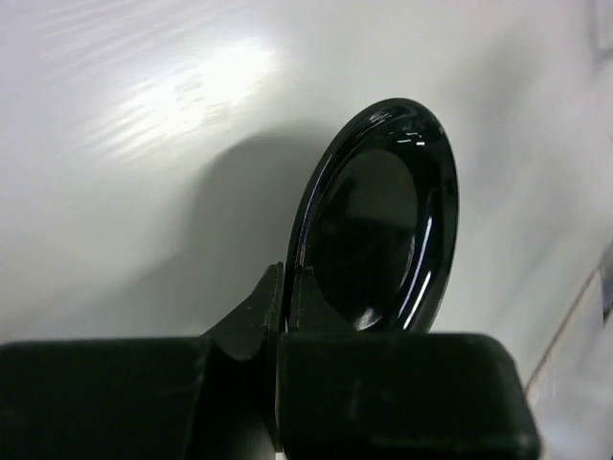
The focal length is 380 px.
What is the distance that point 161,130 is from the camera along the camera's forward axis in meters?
0.17

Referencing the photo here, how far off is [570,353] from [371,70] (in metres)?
0.53

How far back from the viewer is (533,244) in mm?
421

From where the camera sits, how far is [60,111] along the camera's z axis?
0.14 meters

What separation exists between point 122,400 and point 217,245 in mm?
163

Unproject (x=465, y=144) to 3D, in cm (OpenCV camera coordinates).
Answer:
(12.9, -7.2, 31.2)

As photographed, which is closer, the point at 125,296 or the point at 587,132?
the point at 125,296

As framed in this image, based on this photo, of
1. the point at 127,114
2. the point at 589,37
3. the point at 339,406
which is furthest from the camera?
the point at 589,37

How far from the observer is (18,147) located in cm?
13.8

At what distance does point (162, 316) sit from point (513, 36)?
0.37 m

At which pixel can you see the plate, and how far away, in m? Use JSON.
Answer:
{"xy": [378, 225], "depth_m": 0.200}

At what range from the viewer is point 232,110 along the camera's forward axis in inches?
7.31

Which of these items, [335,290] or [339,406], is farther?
[335,290]

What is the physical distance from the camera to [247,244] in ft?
0.66

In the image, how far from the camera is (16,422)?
30 mm

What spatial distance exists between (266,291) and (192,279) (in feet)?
0.28

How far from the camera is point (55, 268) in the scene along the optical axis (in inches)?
5.90

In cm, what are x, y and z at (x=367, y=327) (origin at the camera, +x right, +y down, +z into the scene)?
(3.0, 5.2, 20.0)
